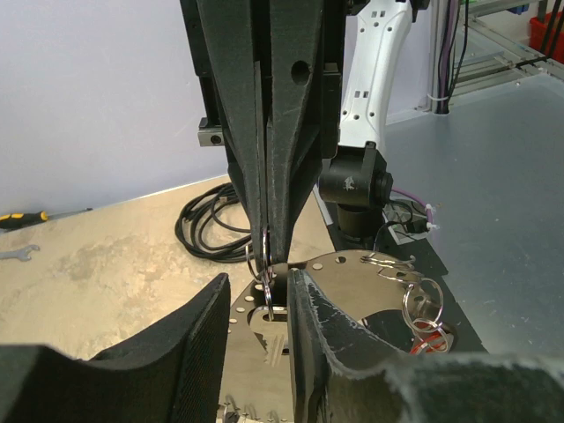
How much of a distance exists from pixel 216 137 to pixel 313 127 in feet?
0.205

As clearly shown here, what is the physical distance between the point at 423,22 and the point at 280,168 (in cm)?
65.4

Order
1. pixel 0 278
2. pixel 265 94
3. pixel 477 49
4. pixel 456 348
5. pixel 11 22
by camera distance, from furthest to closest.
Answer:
pixel 477 49, pixel 0 278, pixel 11 22, pixel 456 348, pixel 265 94

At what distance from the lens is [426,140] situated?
27.33 inches

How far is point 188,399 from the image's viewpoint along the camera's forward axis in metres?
0.070

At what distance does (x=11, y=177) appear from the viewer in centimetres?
73.4

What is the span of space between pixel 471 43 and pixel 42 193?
1071 millimetres

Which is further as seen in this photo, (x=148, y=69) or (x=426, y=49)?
(x=426, y=49)

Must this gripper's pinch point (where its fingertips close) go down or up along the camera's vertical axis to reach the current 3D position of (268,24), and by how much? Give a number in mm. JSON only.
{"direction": "up", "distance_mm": 101}

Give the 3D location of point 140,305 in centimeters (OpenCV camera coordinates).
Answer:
(-20.4, 13.5, 54.3)

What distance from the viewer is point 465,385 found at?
1.25 inches

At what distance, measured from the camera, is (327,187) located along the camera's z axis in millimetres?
468

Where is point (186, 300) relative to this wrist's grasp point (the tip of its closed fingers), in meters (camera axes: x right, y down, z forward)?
(-0.128, 0.100, 0.387)

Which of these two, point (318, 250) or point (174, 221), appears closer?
point (318, 250)

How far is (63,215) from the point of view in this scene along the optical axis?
78.5cm

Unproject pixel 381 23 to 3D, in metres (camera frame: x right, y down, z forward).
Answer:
(0.124, -0.236, 0.473)

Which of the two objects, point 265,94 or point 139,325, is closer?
point 265,94

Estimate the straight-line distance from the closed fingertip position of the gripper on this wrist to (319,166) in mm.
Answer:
80

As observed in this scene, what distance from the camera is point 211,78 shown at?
186 millimetres

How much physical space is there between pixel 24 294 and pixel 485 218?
28.26 inches

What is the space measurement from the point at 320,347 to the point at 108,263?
0.621m

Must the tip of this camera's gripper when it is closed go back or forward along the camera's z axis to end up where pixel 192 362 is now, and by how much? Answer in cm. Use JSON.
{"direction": "back", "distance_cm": 7.3}

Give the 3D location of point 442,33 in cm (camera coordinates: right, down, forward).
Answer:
(28.1, -31.0, 65.7)

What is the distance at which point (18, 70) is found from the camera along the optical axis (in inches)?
24.21

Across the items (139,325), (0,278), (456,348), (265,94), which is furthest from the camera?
(0,278)

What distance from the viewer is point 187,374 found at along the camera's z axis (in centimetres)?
7.0

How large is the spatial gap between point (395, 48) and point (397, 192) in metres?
0.201
